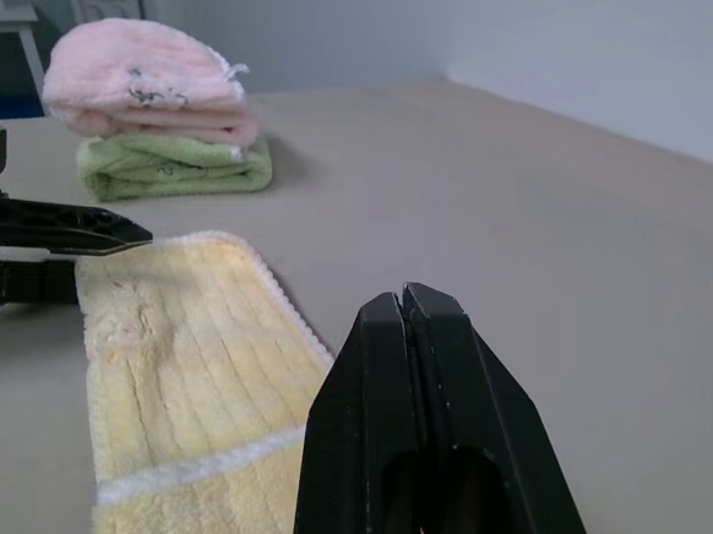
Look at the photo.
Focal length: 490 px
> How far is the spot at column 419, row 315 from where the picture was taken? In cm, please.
Close to 7.8 cm.
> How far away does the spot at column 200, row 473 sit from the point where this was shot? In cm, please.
Close to 19.1 cm.
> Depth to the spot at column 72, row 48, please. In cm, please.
It's 41.2 cm away.
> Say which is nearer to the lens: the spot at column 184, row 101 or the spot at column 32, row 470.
The spot at column 32, row 470 is nearer the lens.
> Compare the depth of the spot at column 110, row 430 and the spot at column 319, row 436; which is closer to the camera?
The spot at column 319, row 436 is closer to the camera.
